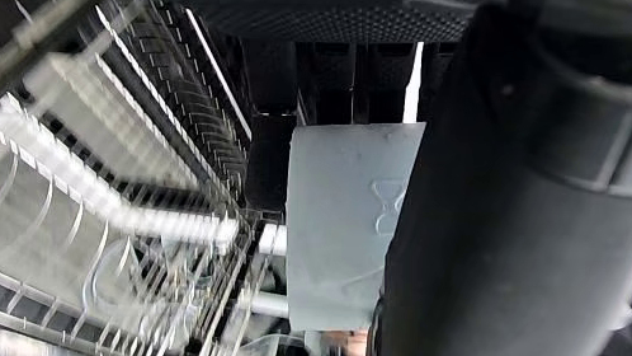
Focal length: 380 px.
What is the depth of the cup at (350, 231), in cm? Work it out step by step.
Actual span ~ 5.7 cm
Edges: (344, 328), (358, 125)
Apparent span = sqrt((358 - 344)**2 + (328 - 125)**2) = 203 px
Depth = focal length * actual span / apparent span = 380 * 5.7 / 203 = 10.7 cm
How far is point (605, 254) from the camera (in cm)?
4.7
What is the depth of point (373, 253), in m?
0.10
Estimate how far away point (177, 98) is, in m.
0.52
